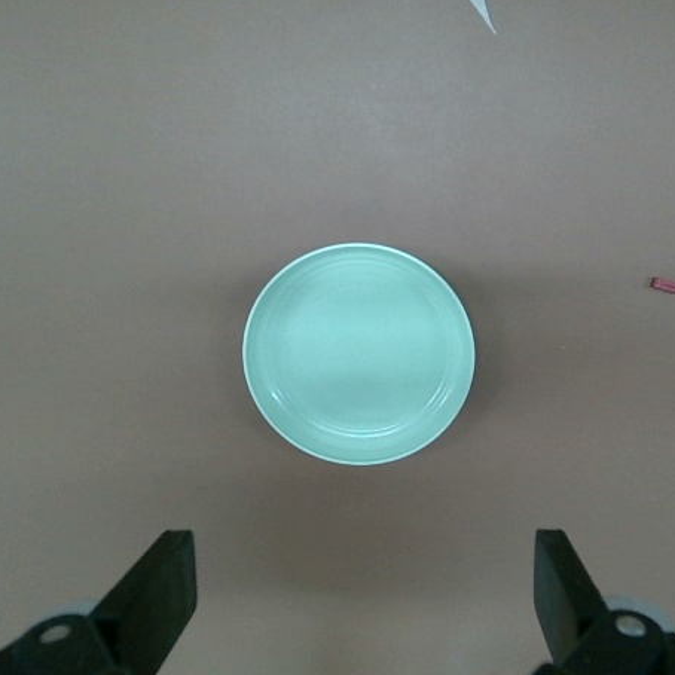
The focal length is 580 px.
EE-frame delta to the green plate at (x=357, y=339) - 3.0 cm to the left, 1.9 cm up and 34.3 cm forward.
